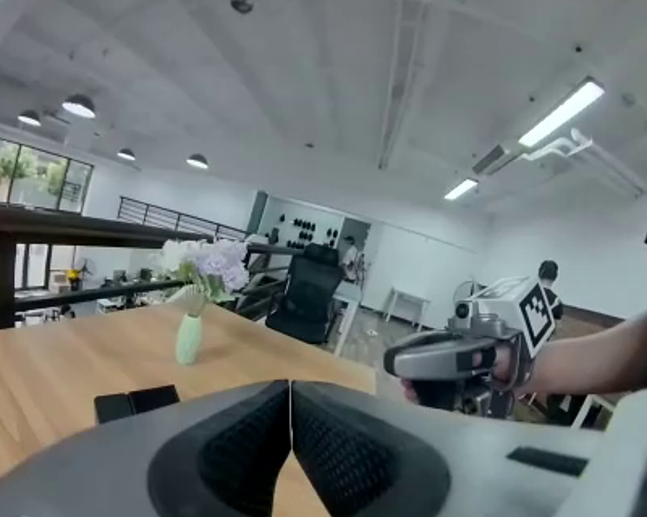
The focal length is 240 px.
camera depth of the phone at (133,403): 23.4cm
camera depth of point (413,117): 338.8cm
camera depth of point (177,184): 593.7cm
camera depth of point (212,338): 68.3cm
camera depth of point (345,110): 392.0cm
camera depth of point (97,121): 403.5cm
